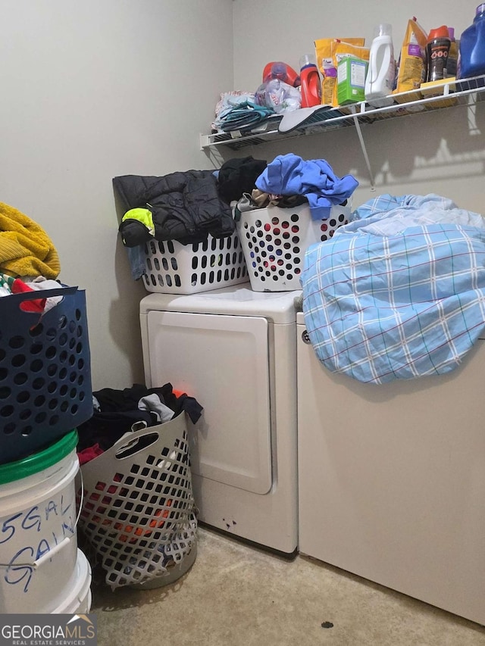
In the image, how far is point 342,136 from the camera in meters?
1.77

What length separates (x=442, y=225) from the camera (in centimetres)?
106

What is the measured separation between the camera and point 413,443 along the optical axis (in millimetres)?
1117

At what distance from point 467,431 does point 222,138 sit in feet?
4.70

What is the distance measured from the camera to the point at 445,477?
109 cm

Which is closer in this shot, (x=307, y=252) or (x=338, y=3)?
(x=307, y=252)

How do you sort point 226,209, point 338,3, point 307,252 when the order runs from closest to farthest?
1. point 307,252
2. point 226,209
3. point 338,3

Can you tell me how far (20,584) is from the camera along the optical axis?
825 mm

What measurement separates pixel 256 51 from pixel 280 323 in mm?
1379

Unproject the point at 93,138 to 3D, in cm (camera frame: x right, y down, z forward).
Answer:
(-48, -60, 143)

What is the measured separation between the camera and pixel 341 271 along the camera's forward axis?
1.11 m

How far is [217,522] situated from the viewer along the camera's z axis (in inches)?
58.8

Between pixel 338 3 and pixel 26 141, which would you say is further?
pixel 338 3

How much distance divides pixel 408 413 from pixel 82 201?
1.15 m

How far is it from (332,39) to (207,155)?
636 millimetres

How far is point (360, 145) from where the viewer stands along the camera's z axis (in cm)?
174

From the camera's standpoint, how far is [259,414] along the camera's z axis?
132 cm

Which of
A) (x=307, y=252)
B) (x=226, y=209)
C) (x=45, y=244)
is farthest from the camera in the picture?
(x=226, y=209)

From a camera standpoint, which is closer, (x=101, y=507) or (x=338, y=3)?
(x=101, y=507)

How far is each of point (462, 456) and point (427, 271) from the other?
1.48 ft

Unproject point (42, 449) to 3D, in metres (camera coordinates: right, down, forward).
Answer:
(-0.38, 0.24, 0.84)

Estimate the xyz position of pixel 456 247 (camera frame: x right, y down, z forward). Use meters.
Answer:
(0.48, -0.17, 1.01)

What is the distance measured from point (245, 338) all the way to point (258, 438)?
305 millimetres
